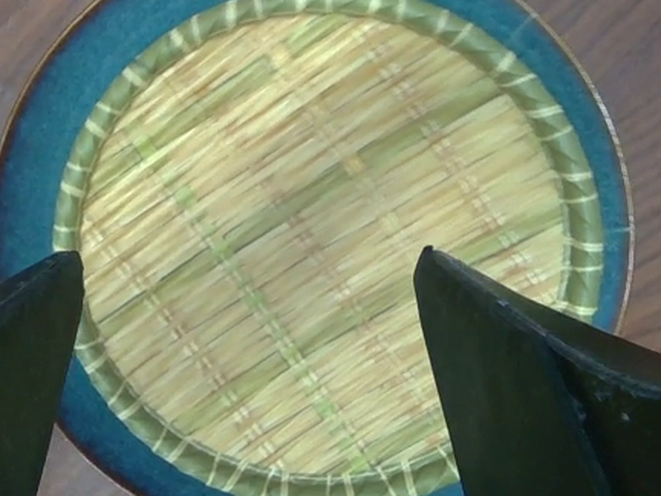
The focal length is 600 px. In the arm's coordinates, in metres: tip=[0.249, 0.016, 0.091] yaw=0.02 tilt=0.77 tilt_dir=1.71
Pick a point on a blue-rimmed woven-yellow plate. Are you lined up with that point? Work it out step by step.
Blue-rimmed woven-yellow plate: at (319, 230)
Where the gripper would land if lowered vertically: (269, 225)
Offset right in the picture: about 0.017 m
Offset up in the picture: about -0.001 m
Picture right, in the arm's axes = (cos(yaw), sin(yaw)) = (cos(0.02), sin(0.02)) = (1.000, 0.020)
Picture up, in the arm's axes = (-sin(yaw), cos(yaw)) = (-0.020, 1.000)
Move = offset right * picture right + offset up * picture up = 0.017 * (1.000, 0.020) + (-0.001) * (-0.020, 1.000) = (0.017, -0.001) m
Goal = tip + move = (0.249, 0.016) + (0.017, -0.001) = (0.266, 0.015) m
Distance to move = sqrt(0.017^2 + (-0.001)^2) = 0.017 m
Lined up (within 0.02 m)? 0.017 < 0.02, so yes
